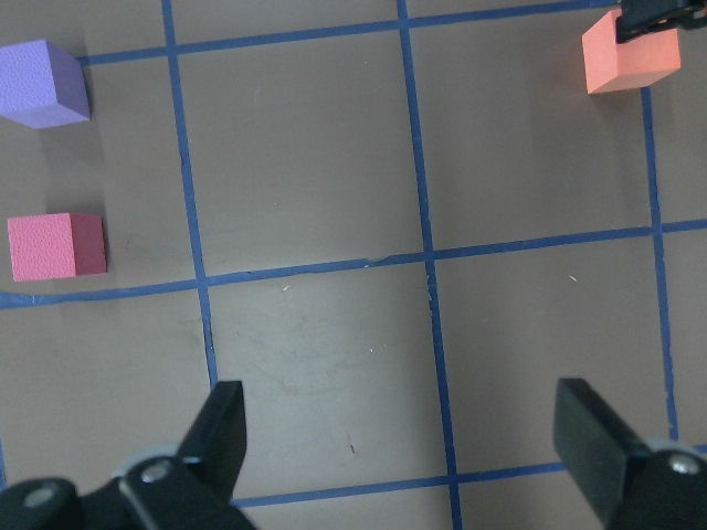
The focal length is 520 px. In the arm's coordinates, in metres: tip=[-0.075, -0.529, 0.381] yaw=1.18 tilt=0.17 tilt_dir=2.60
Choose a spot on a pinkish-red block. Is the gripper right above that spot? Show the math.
Pinkish-red block: at (55, 245)
Spot straight below the gripper: (373, 285)
Gap right in the image ≈ -0.298 m
Gap up in the image ≈ 0.046 m
Image right, in the arm's axes = (cos(yaw), sin(yaw)) = (cos(1.18), sin(1.18)) = (0.381, 0.925)
Image up, in the arm's axes = (-sin(yaw), cos(yaw)) = (-0.925, 0.381)
Move = gap right * image right + gap up * image up = -0.298 * (0.381, 0.925) + 0.046 * (-0.925, 0.381) = (-0.156, -0.258) m
Goal = tip + move = (-0.075, -0.529) + (-0.156, -0.258) = (-0.231, -0.787) m
Length of the move = sqrt((-0.156)^2 + (-0.258)^2) = 0.301 m
Lined up (within 0.02 m)? 0.301 >= 0.02, so no
